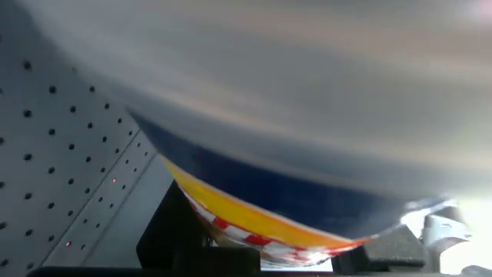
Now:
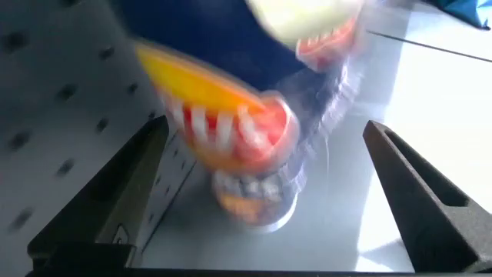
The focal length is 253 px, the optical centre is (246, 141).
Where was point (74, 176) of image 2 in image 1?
[94, 130]
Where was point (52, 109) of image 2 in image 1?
[86, 96]
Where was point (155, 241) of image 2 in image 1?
[138, 185]
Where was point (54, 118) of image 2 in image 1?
[87, 100]
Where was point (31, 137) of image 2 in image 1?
[78, 107]
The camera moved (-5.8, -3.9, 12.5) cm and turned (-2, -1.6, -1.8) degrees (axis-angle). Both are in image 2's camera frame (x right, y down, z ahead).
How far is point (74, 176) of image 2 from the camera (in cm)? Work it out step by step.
Same point in image 1: (94, 130)
Lens distortion: small
Corrected for the turn = (94, 130) rotated by (2, 1.6, 1.8) degrees = (104, 117)
Disparity in y = 117 - 176 = -59 px
Pixels from centre = 117 - 141 = -24 px
Depth = (focal length * move down - pixels from centre * move ahead) / disparity = (253 * (-3.9) - (-24) * 12.5) / (-59) = (-986.7 - (-300)) / (-59) = -686.7 / (-59) = 11.6 cm
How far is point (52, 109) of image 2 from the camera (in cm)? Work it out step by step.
Same point in image 1: (86, 96)
Lens distortion: small
Corrected for the turn = (86, 96) rotated by (2, 1.6, 1.8) degrees = (96, 83)
Disparity in x = 96 - 52 = 44 px
Pixels from centre = 96 - 246 = -150 px
Depth = (focal length * move right - pixels from centre * move ahead) / disparity = (253 * (-5.8) - (-150) * 12.5) / 44 = (-1467.4 - (-1875)) / 44 = 407.6 / 44 = 9.3 cm
